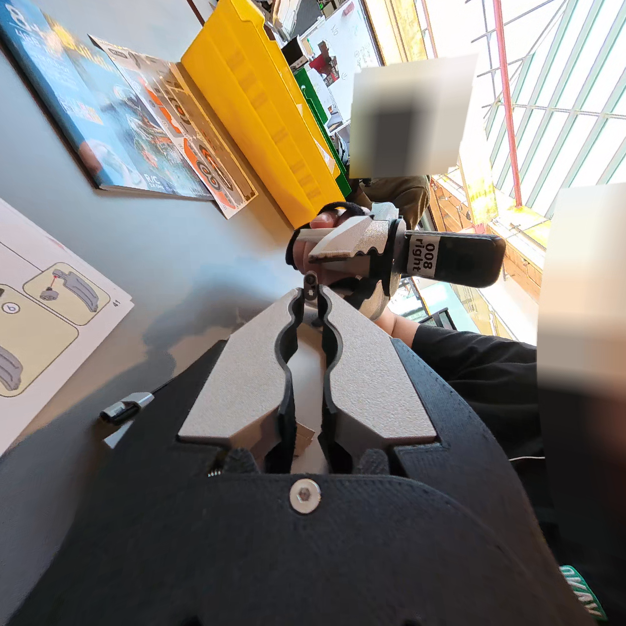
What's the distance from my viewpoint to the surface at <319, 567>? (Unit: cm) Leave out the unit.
4.2

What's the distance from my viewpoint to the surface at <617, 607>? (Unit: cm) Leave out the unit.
20.6

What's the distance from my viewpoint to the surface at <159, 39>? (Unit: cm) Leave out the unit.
30.9

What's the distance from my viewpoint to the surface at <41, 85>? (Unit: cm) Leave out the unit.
15.0

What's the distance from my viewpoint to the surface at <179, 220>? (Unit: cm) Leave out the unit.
21.7

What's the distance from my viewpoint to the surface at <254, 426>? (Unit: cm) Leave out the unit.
6.7

